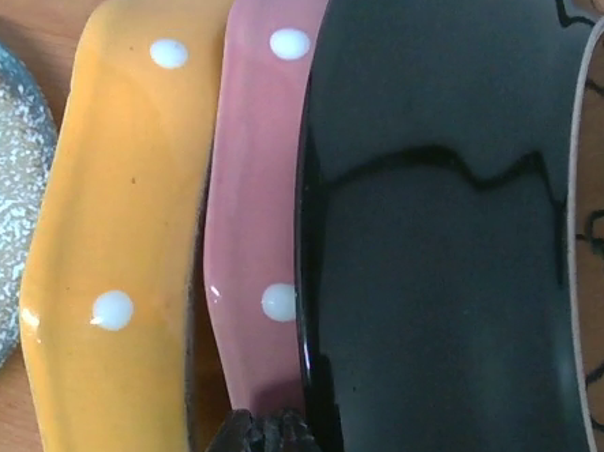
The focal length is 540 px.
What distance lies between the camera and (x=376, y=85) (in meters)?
0.099

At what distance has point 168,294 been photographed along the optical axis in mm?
92

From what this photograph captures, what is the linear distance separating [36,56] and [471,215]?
1.048 ft

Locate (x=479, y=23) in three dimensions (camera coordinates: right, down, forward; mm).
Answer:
(36, -41, 113)

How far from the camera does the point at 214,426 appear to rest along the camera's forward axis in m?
0.100

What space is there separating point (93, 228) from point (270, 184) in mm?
31

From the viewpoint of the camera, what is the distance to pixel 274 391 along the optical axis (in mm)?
89

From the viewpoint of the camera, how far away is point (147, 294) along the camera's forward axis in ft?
0.294

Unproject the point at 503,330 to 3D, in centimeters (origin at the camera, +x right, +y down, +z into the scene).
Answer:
(3.9, 2.0, 10.7)

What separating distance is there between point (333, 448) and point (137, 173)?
0.187ft

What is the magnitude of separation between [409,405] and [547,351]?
3.5 cm

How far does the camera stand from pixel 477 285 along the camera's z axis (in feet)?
0.343

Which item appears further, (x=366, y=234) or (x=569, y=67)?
(x=569, y=67)

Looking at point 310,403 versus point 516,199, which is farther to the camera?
point 516,199

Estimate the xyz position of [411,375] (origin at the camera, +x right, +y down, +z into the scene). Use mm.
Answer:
(19, 26, 95)

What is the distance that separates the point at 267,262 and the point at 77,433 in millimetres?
46

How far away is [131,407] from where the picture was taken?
0.298 feet

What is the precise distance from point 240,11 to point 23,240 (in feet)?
0.799

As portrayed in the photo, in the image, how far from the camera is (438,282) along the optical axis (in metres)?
0.100

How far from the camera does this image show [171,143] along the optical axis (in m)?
0.094

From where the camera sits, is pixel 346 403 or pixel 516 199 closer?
pixel 346 403
